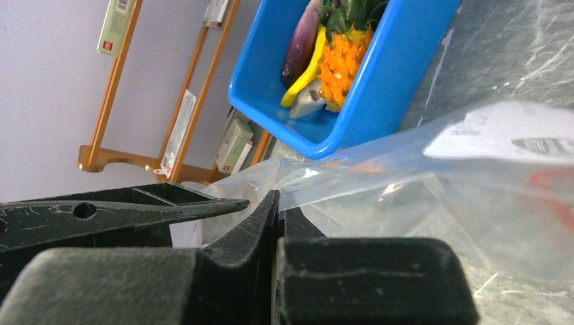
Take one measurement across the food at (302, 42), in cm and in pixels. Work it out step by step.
True span ≈ 3.9 cm
Endpoints: (291, 39), (313, 46)
Span in pixels = √((313 − 291)² + (46 − 39)²) = 23 px
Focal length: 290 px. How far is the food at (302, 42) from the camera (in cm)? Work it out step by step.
Distance from the camera = focal length × true span / span in pixels = 290 × 3.9 / 23 = 49.2 cm
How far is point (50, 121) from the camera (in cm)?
57.9
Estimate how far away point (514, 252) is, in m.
0.268
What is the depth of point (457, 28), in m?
0.352
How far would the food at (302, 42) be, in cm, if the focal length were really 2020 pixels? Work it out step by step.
Distance from the camera = focal length × true span / span in pixels = 2020 × 3.9 / 23 = 342.5 cm
